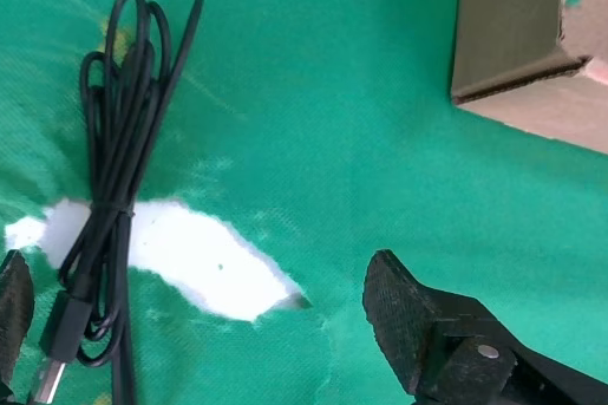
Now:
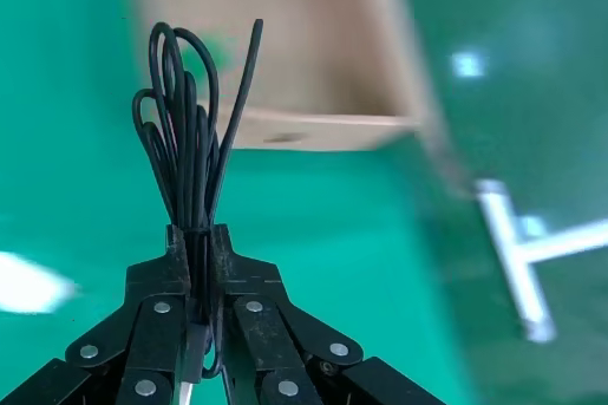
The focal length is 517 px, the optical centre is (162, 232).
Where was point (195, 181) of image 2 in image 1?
moved
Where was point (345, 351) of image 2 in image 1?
on the gripper
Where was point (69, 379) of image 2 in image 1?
on the gripper
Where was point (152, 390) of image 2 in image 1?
on the gripper
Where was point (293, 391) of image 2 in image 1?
on the gripper
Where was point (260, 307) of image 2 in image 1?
on the gripper
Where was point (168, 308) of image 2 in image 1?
on the gripper
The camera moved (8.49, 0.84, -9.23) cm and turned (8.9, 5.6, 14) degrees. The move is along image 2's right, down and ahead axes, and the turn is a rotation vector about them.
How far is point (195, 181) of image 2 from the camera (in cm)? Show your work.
Match in image 1: it moved, so can't triangulate
Depth by eye ~ 15.3 cm
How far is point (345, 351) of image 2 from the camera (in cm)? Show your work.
Match in image 1: it moves with the camera, so can't triangulate
Depth by eye ~ 10.0 cm
